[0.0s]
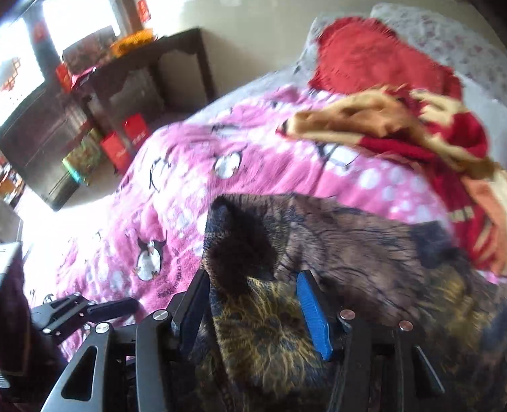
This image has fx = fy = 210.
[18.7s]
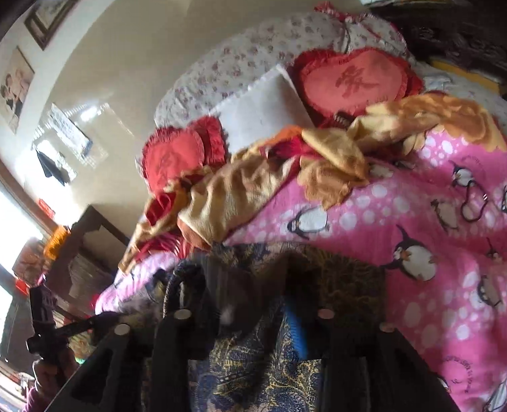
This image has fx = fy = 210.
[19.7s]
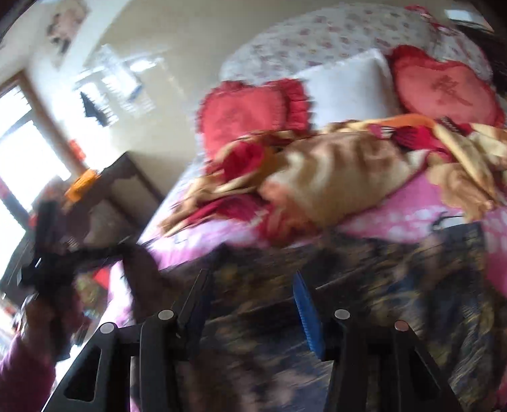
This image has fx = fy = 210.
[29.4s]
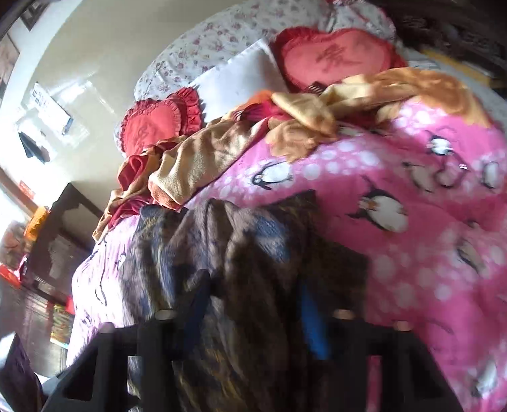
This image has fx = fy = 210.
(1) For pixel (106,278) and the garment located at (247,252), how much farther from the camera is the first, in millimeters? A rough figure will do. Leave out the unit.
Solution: 176
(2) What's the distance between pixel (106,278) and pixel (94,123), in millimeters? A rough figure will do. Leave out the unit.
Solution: 1217
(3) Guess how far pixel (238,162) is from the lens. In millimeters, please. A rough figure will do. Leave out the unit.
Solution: 291
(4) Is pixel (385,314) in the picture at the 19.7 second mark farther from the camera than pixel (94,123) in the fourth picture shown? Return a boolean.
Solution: False
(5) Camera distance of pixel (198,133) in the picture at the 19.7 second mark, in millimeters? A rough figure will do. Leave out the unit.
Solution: 822
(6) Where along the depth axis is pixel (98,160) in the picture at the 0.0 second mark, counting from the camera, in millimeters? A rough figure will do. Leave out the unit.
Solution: 1470
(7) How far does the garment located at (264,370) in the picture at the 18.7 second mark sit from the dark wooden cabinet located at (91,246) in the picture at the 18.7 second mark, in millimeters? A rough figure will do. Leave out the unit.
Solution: 2387
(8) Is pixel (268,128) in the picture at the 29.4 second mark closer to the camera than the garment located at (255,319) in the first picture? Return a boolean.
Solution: False
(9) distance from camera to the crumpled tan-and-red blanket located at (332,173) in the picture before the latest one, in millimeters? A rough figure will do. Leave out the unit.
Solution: 218
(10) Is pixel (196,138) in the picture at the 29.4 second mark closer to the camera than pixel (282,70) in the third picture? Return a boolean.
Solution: True
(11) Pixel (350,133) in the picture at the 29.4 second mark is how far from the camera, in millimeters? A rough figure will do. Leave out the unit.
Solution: 229
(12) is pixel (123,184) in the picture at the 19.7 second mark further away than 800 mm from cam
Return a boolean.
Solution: True
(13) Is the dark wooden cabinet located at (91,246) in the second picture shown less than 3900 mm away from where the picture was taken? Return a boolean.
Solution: True
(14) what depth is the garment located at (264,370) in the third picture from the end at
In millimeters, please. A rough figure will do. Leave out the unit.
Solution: 130
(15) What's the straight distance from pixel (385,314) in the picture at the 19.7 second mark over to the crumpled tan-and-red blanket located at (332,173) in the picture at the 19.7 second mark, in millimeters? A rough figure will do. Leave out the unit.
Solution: 156
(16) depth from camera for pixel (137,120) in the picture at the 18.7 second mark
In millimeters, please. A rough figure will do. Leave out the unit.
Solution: 1008
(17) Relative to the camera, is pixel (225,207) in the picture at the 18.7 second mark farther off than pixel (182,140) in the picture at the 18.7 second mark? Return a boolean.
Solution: False
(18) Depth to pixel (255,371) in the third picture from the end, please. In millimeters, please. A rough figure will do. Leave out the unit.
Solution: 130
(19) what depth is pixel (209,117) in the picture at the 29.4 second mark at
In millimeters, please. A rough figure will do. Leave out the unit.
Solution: 577
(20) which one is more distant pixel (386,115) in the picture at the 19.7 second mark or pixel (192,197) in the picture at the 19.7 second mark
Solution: pixel (386,115) in the picture at the 19.7 second mark
